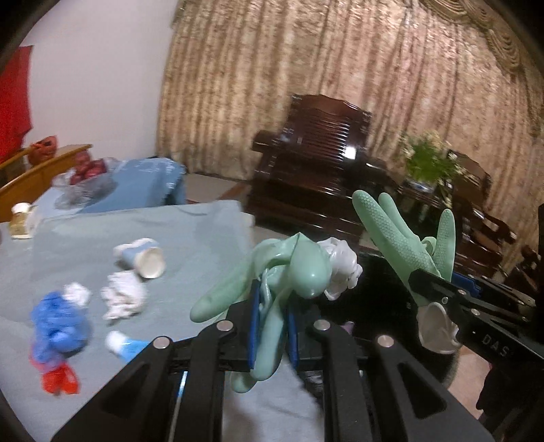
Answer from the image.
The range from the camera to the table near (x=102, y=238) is 33.4 centimeters.
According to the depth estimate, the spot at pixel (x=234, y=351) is 6.5 centimeters from the camera.
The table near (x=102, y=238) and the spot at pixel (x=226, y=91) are 197.8 centimeters apart.
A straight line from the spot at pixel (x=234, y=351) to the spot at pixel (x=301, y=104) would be 184.2 centimeters long.
